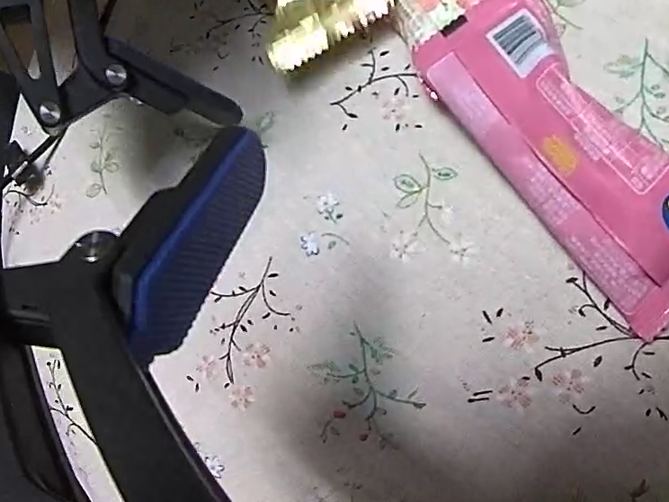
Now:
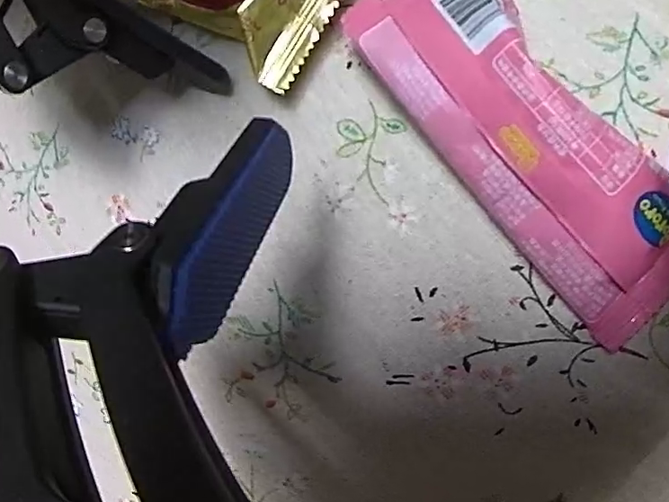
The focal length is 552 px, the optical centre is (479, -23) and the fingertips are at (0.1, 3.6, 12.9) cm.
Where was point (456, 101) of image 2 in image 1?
[507, 119]
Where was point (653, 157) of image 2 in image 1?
out of view
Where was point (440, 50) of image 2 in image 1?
[493, 77]
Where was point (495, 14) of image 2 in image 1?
[539, 43]
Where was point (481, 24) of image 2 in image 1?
[527, 52]
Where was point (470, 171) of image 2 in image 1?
[520, 179]
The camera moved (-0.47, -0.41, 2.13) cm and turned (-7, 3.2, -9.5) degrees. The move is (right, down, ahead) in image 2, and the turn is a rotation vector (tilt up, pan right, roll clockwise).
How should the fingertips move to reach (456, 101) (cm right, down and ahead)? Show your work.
Same point in image 1: (507, 119)
Lens distortion: too large to triangulate
Depth ≈ 14.0 cm
Right of the camera = (x - centre x) × depth / focal length = (456 - 479) × 14.0 / 552 = -0.6 cm
Down from the camera = (y - centre y) × depth / focal length = (101 - (-23)) × 14.0 / 552 = 3.1 cm
Offset = (right, down, depth) - fingertips = (-0.6, 3.1, 14.0) - (0.1, 3.6, 12.9) = (-0.7, -0.5, 1.1) cm
Between the fingers? maybe
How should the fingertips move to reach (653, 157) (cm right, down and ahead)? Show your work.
Same point in image 1: out of view, so can't triangulate
Depth ≈ 14.6 cm
Right of the camera ≈ 5.0 cm
Down from the camera ≈ 5.1 cm
Offset = (right, down, depth) - fingertips = (5.0, 5.1, 14.6) - (0.1, 3.6, 12.9) = (4.9, 1.5, 1.7) cm
Between the fingers? no
